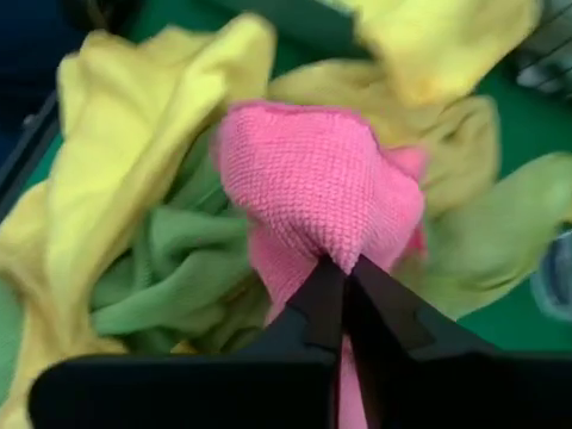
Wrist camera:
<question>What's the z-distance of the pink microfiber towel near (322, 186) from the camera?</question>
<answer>about 10.7 centimetres</answer>
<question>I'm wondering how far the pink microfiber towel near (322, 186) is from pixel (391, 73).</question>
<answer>about 11.3 centimetres</answer>
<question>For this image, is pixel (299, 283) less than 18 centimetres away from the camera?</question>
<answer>yes</answer>
